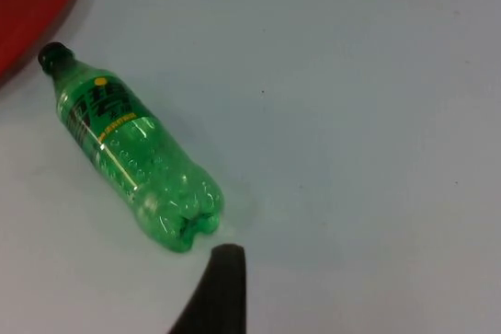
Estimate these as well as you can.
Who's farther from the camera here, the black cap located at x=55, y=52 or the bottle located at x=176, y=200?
black cap

